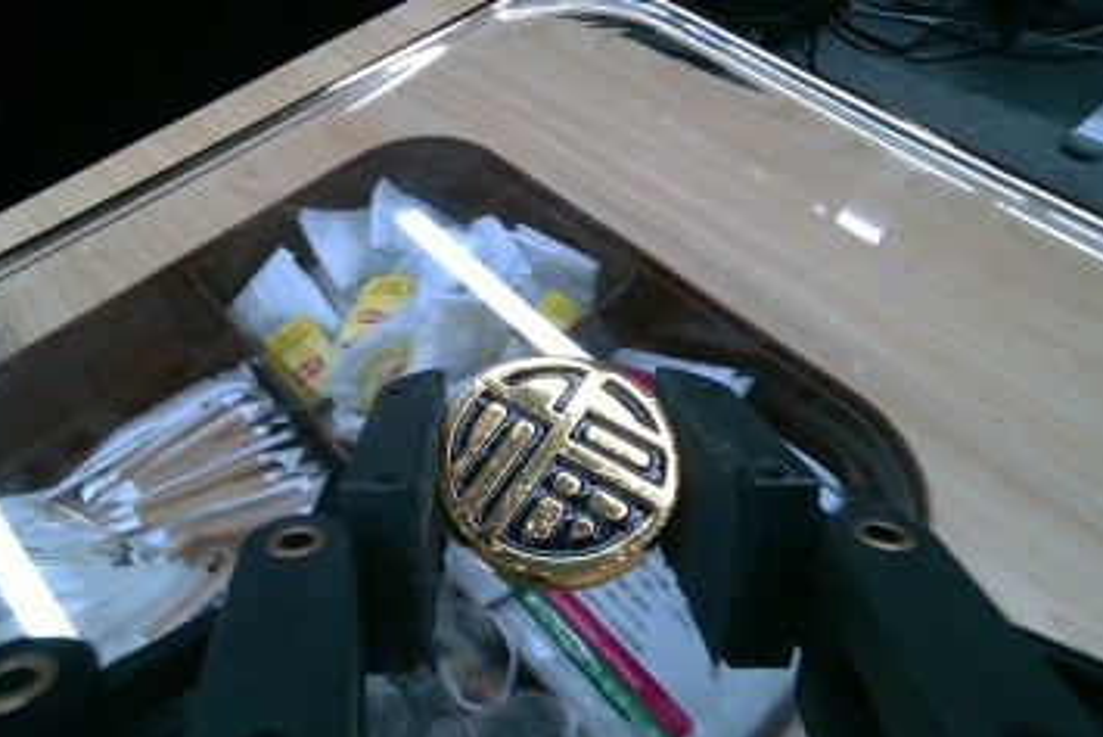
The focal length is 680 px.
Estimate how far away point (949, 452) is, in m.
0.261
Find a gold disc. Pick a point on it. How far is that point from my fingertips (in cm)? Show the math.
Where the fingertips would meet: pixel (546, 412), depth ≈ 11.2 cm
Gold disc: pixel (560, 452), depth ≈ 9.0 cm
Forward = object depth - fingertip depth = 9.0 - 11.2 = -2.2 cm
Right of the fingertips ≈ 0.0 cm
Down from the fingertips ≈ 0.4 cm
Total distance = √(forward² + right² + down²) = √((-2.2)² + 0.0² + 0.4²) = 2.2 cm
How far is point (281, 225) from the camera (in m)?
0.281
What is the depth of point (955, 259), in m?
0.316
